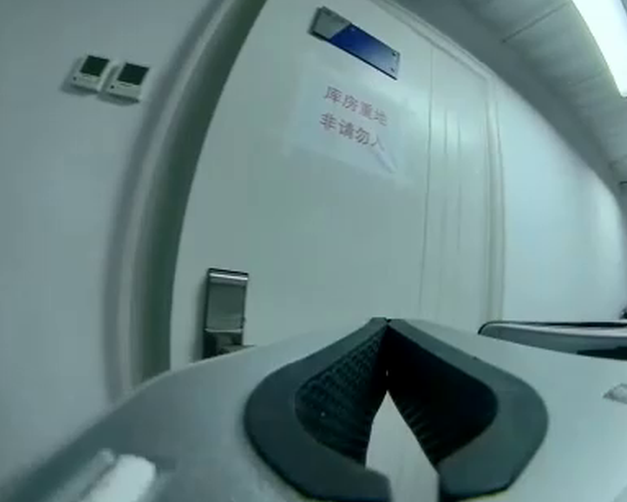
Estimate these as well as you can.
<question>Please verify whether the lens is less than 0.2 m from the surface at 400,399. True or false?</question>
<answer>True</answer>
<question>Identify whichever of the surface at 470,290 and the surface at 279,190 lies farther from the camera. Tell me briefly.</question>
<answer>The surface at 470,290, it's more distant.</answer>
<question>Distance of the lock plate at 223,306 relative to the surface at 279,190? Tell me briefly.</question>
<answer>The distance is about 0.228 m.</answer>
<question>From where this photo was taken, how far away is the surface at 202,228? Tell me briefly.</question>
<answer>It's about 0.423 m away.</answer>
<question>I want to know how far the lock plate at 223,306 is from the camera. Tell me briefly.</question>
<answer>That's 0.437 m.</answer>
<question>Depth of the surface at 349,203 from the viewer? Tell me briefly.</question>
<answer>0.516 m or so.</answer>
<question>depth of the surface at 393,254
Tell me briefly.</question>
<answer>Somewhere near 0.561 m.</answer>
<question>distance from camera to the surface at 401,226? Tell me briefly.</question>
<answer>About 0.568 m.</answer>
